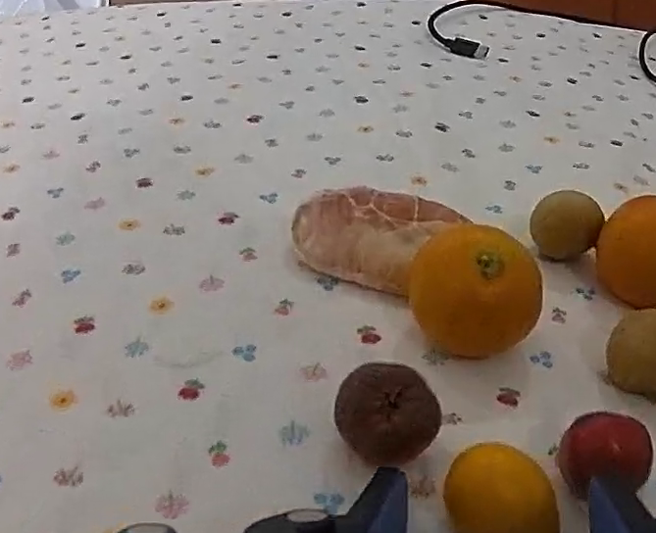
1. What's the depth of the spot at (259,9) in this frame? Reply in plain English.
The spot at (259,9) is at a depth of 49.7 cm.
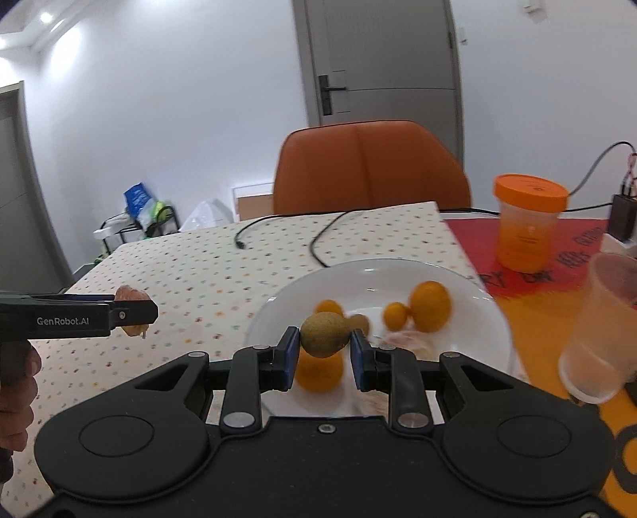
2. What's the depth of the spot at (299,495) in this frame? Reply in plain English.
The spot at (299,495) is at a depth of 3.7 cm.
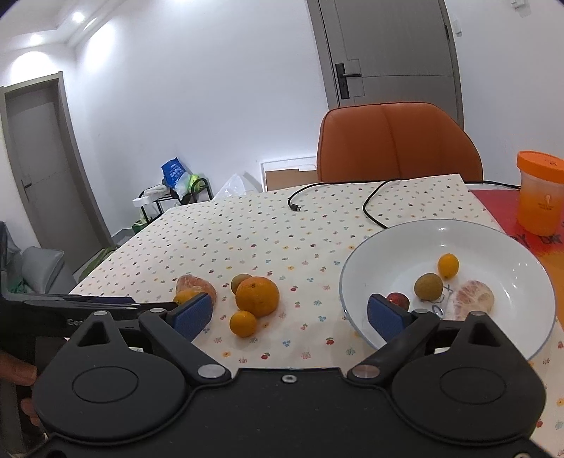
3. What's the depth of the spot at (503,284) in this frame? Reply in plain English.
The spot at (503,284) is at a depth of 19.6 cm.
